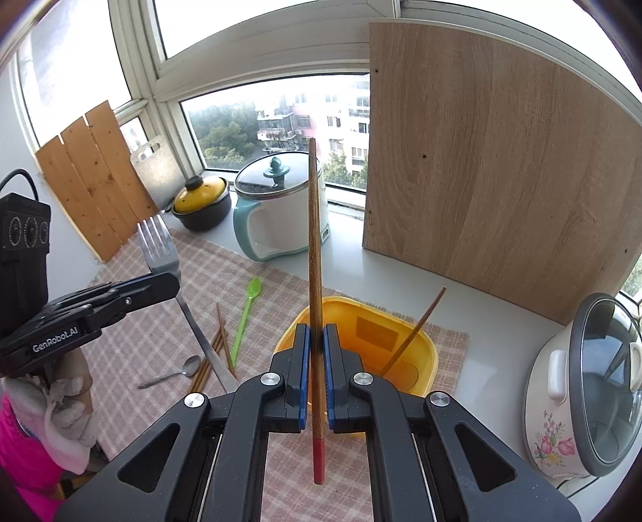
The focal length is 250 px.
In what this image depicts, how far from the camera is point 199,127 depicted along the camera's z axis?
2.112 ft

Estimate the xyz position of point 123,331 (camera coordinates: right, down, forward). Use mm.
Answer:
(-429, 143, 413)

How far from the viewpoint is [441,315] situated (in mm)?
367

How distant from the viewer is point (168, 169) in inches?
26.83

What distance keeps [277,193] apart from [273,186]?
0.022 meters

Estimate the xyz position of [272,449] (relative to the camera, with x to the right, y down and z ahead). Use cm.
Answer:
(-6.0, 24.8, 26.7)

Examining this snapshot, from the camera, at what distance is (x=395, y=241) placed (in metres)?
0.430

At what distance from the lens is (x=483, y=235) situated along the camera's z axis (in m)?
0.325

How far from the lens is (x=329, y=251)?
1.598 ft

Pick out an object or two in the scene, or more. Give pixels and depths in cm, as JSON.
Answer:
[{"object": "green plastic spoon", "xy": [245, 317], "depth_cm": 40.7}, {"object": "fork", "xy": [160, 249], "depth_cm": 14.7}, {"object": "wooden board", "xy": [489, 161], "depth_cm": 25.4}, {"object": "yellow bin", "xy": [421, 345], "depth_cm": 21.9}, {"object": "metal spoon", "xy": [176, 372], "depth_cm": 35.0}, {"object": "red-tipped wooden chopstick", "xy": [314, 241], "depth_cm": 15.7}]

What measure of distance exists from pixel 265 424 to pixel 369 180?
0.387m

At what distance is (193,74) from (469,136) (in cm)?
61.9

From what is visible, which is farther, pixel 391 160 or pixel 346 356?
pixel 391 160

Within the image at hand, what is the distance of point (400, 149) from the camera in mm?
322

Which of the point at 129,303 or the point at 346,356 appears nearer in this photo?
the point at 346,356

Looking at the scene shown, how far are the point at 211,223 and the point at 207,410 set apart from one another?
0.581 m

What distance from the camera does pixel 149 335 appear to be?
40.4 cm

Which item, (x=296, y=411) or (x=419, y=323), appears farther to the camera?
(x=419, y=323)
